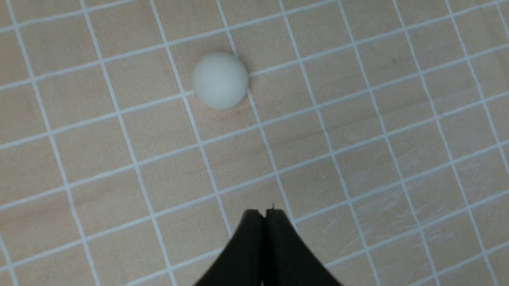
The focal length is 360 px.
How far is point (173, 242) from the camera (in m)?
0.257
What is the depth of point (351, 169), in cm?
28.4
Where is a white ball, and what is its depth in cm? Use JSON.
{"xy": [220, 80], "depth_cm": 24.0}
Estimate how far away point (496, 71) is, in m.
0.315
